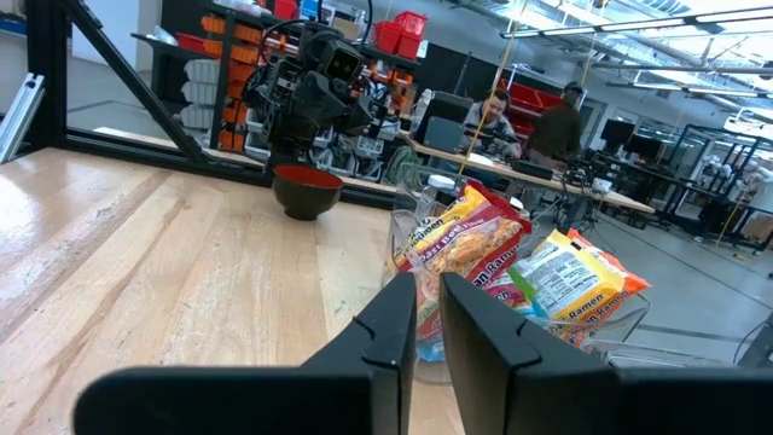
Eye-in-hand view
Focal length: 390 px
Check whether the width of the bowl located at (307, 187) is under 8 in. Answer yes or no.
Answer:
Yes.
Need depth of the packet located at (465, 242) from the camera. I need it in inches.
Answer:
14 in.
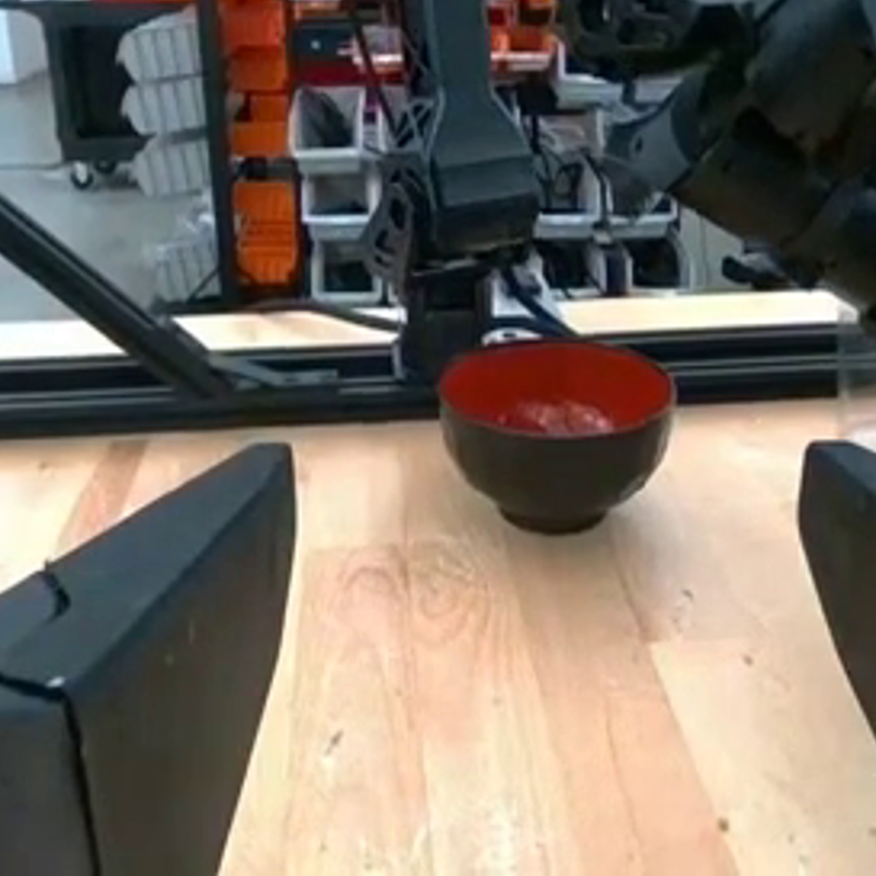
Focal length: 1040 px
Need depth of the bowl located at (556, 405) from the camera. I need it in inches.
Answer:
21 in.
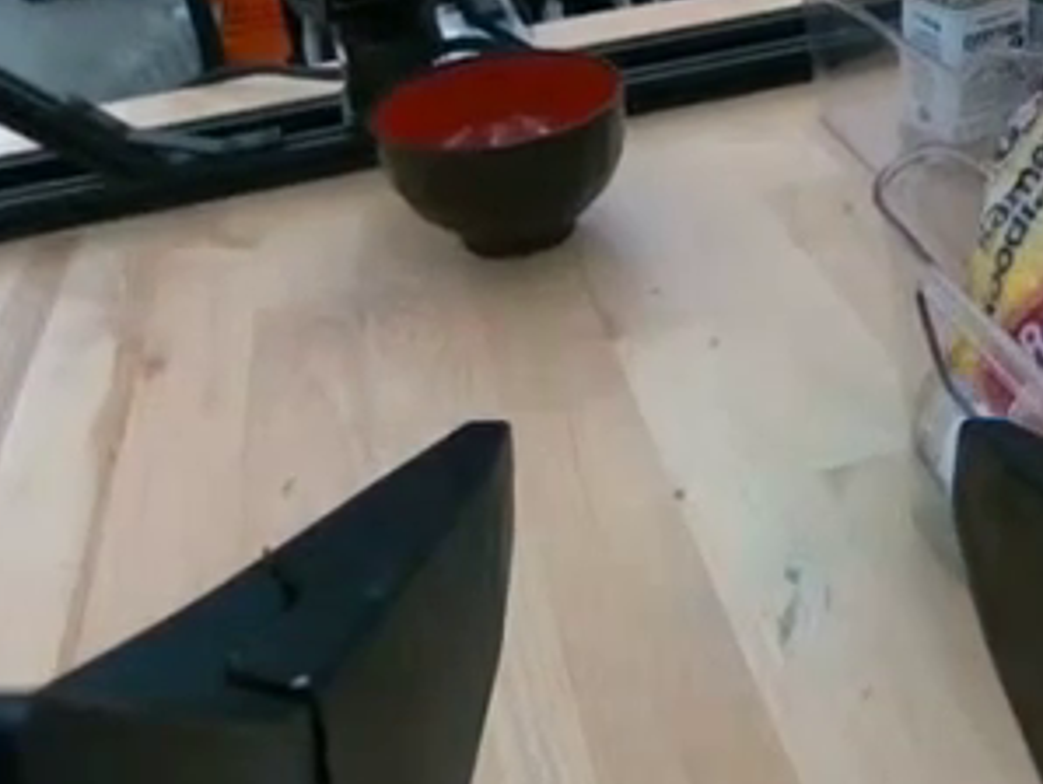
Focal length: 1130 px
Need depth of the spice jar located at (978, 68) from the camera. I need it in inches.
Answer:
19 in.
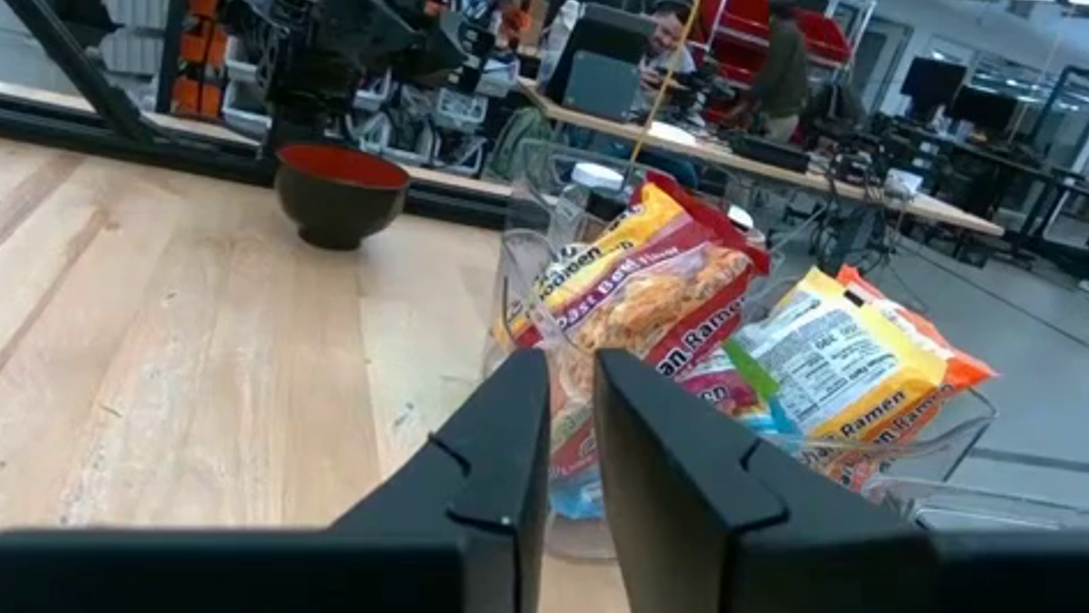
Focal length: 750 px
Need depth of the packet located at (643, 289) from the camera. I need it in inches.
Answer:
14 in.
